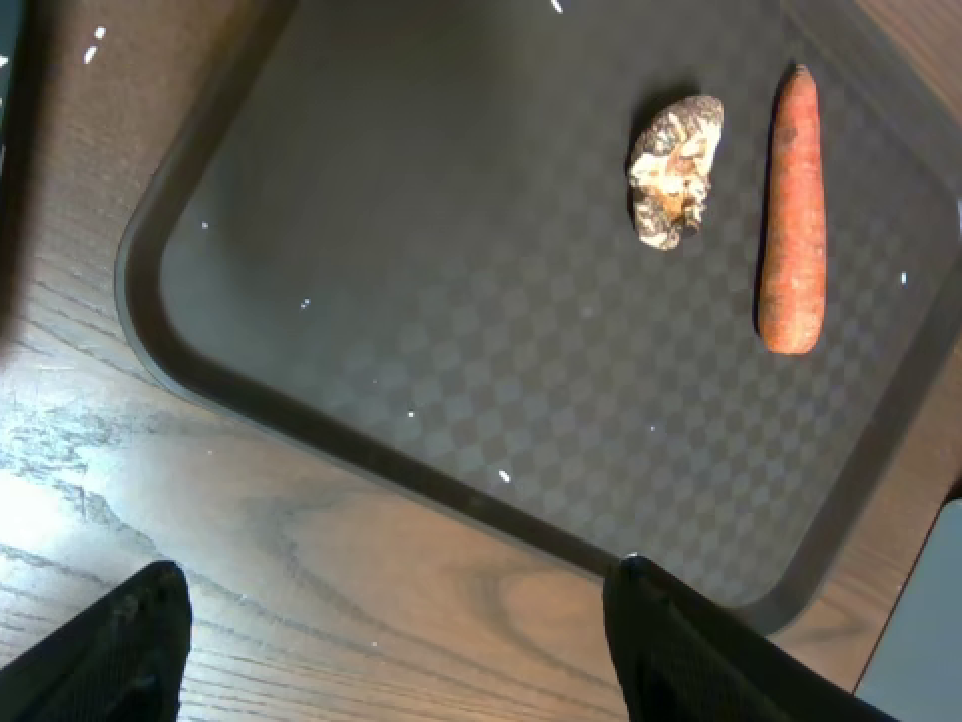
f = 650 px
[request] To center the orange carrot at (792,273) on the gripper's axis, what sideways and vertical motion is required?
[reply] 19.1 centimeters right, then 2.7 centimeters down
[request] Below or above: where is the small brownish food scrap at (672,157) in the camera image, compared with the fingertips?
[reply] above
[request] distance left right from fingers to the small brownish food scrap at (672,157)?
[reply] 11.7 centimeters right
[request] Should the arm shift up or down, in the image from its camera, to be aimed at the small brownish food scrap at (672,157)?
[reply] up
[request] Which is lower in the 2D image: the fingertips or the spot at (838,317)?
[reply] the fingertips
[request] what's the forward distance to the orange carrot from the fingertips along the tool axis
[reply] 23.1 centimeters
